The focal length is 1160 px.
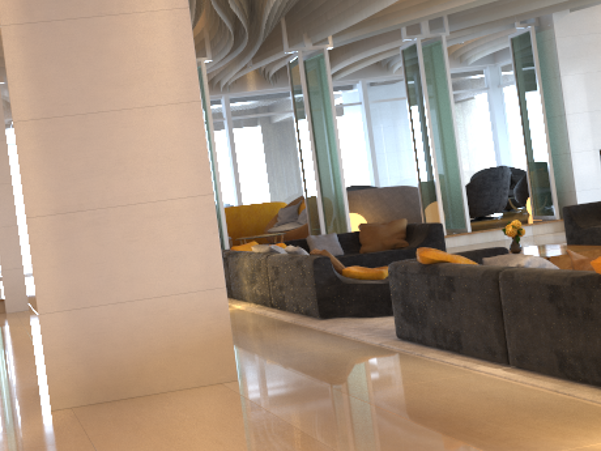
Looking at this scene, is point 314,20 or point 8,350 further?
point 314,20

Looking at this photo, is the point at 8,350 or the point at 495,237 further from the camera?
the point at 495,237

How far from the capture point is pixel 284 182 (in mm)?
25729

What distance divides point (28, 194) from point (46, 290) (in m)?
0.63

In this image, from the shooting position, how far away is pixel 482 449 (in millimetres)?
5042

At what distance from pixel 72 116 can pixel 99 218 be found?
27.0 inches

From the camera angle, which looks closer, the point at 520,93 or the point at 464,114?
the point at 520,93

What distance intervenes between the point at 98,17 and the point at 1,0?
630mm

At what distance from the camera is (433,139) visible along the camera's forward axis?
738 inches

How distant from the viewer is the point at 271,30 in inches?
689

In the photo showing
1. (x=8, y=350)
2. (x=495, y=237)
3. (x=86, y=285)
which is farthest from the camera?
(x=495, y=237)

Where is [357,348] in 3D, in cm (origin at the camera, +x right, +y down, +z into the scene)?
(41, 90, 857)

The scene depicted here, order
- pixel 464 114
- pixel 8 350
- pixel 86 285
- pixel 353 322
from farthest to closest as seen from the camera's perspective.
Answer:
pixel 464 114 > pixel 8 350 > pixel 353 322 > pixel 86 285

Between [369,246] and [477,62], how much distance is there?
41.3ft

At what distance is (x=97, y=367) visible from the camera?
24.4ft

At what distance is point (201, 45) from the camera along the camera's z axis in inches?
747

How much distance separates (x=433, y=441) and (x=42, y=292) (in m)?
3.10

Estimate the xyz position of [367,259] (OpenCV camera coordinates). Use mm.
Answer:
(818, 416, 14432)

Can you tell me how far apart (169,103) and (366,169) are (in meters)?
18.8

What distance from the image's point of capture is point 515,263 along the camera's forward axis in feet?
23.8

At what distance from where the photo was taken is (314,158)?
1820 cm

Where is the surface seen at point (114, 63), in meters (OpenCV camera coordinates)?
(-1.22, -1.06, 7.50)

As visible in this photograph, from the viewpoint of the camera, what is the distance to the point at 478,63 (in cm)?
2647
